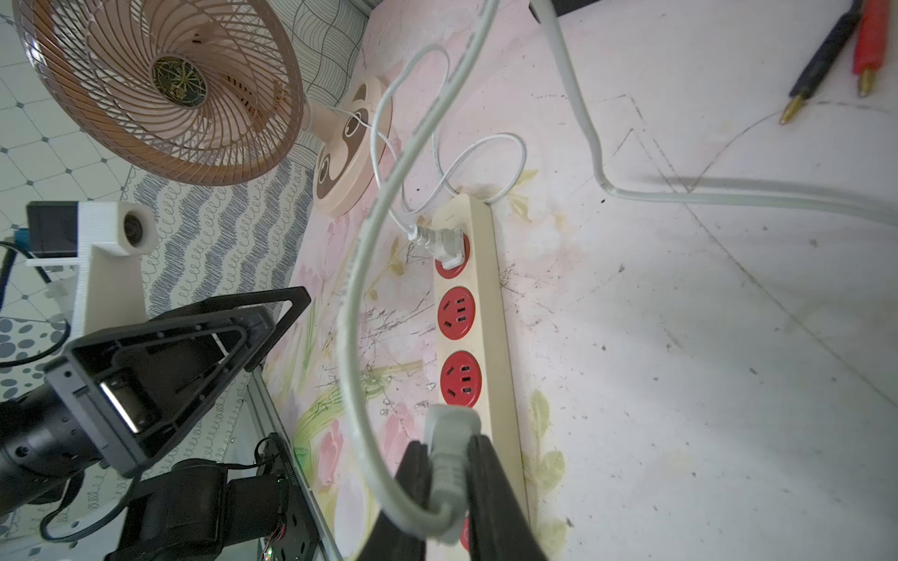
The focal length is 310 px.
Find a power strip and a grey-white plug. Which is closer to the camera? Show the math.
Power strip: at (472, 341), depth: about 21.9 cm
Grey-white plug: at (453, 423), depth: about 9.7 cm
Depths: 9.7 < 21.9
Answer: grey-white plug
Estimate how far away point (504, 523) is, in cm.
6.3
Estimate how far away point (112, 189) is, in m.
0.476
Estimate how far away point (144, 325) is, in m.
0.158
